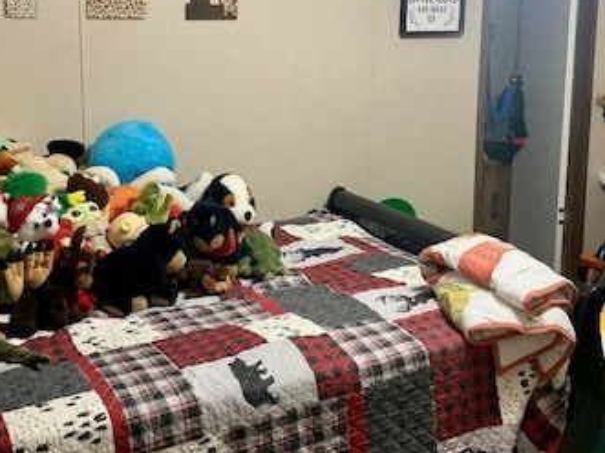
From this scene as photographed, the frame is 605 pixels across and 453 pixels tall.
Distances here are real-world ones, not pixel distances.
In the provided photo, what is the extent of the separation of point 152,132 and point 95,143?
204mm

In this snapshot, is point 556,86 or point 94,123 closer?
point 94,123

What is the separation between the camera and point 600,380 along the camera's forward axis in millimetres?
2281

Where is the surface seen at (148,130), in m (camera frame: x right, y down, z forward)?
(-0.54, -0.34, 2.88)

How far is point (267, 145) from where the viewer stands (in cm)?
328

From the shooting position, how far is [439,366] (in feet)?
6.99

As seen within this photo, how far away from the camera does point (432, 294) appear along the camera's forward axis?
243 cm

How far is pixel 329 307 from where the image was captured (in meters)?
2.34

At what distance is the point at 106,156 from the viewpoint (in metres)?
2.82

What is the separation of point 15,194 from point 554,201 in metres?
2.74

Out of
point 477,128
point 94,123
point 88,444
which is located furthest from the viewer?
point 477,128

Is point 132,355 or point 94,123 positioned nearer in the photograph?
point 132,355

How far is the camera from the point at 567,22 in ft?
13.0

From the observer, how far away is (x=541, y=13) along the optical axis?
13.6 feet

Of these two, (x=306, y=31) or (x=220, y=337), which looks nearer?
(x=220, y=337)

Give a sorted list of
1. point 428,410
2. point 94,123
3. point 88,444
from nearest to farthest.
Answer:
point 88,444 < point 428,410 < point 94,123

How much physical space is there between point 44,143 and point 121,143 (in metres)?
0.28

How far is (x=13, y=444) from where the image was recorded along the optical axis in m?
1.66

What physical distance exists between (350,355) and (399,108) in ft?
5.64

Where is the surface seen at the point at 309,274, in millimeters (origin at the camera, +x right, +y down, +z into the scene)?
(22, 149, 2639)

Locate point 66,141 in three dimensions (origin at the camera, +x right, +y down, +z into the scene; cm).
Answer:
(-81, -29, 283)

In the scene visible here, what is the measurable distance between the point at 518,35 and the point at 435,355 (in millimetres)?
2727

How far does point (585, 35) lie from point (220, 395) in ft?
9.49
